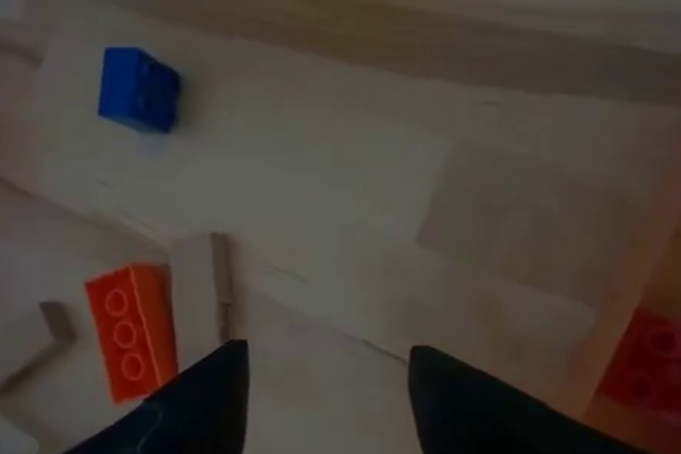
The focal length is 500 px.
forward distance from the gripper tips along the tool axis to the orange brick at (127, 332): 12 cm.
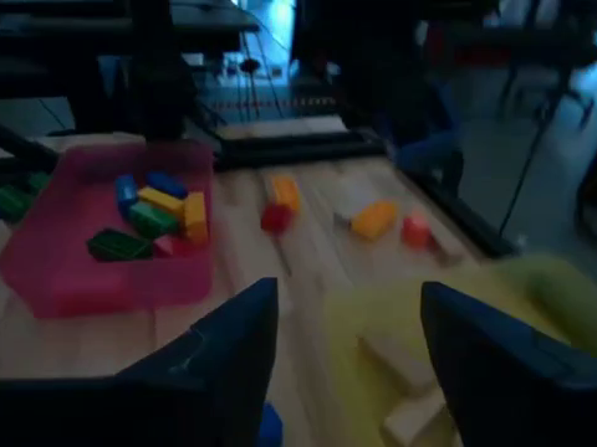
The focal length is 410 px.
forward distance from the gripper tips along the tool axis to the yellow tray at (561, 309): 25 cm.
